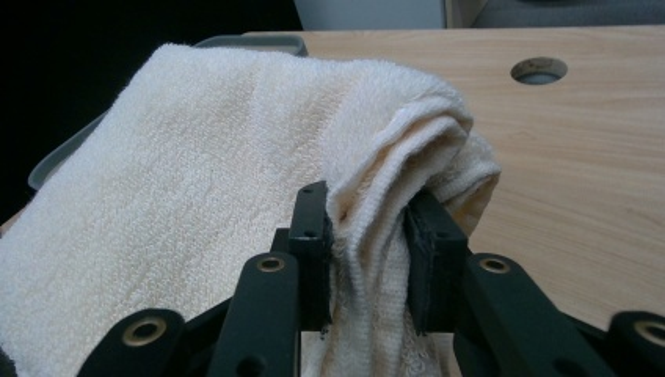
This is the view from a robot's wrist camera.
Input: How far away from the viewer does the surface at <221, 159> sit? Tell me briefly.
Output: Somewhere near 0.096 m.
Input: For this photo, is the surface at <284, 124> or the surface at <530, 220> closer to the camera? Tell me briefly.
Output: It's the surface at <284, 124>.
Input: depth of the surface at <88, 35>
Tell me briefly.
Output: 0.964 m, roughly.
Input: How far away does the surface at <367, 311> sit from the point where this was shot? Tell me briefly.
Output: The camera is 0.076 m from the surface at <367, 311>.
